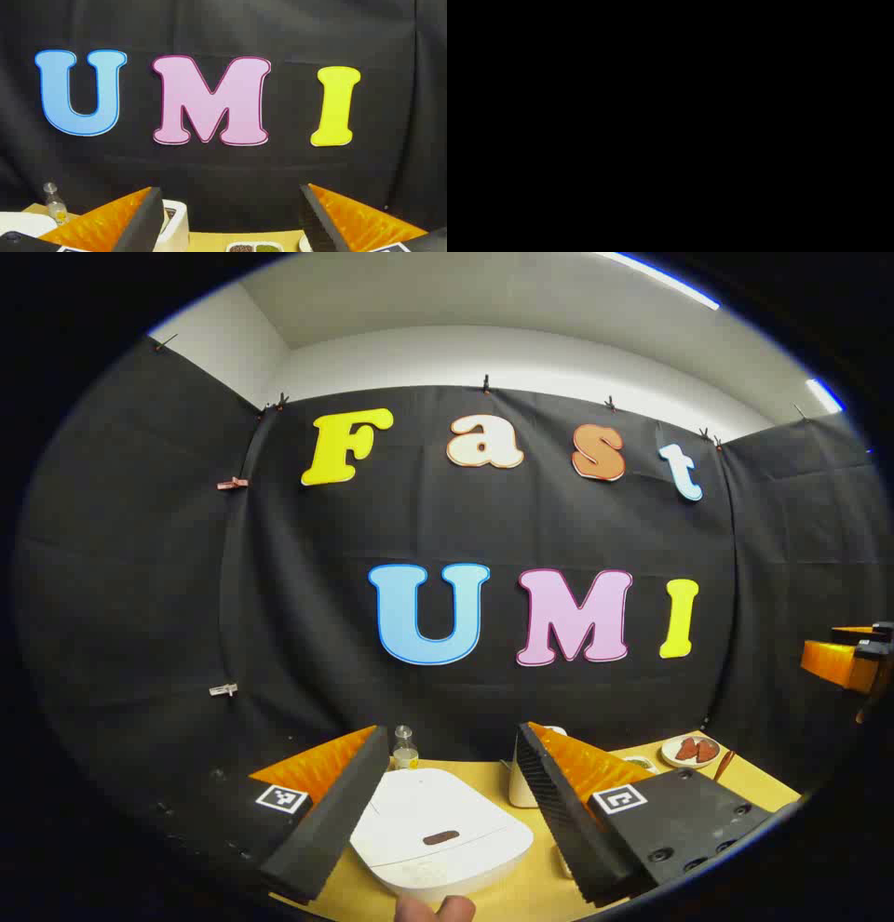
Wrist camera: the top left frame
> does the camera sit more than 29 cm from the point at (x=24, y=14)
Reply YES or NO.
YES
> Camera distance of the white square container seen at (x=170, y=237)? [cm]
60.5
> Estimate the distance between the camera and the point at (x=433, y=184). [cm]
77.9
